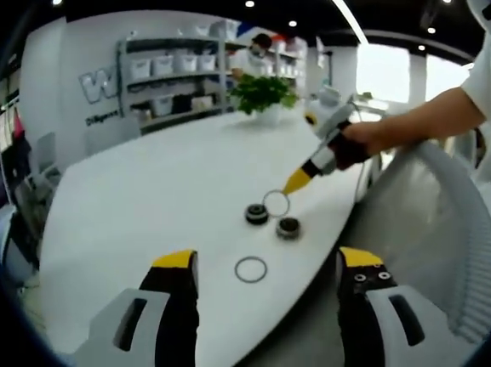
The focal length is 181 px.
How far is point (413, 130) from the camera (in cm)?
22.3
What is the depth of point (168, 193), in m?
0.402
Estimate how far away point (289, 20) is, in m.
3.446
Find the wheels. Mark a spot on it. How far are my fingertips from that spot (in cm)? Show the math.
Where the fingertips would meet: pixel (267, 252), depth ≈ 11.6 cm
Wheels: pixel (257, 213), depth ≈ 31.0 cm
Ahead = object depth - fingertip depth = 31.0 - 11.6 = 19.4 cm
Right of the fingertips ≈ -1.2 cm
Down from the fingertips ≈ 2.2 cm
Distance = √(ahead² + right² + down²) = √(19.4² + (-1.2)² + 2.2²) = 19.6 cm
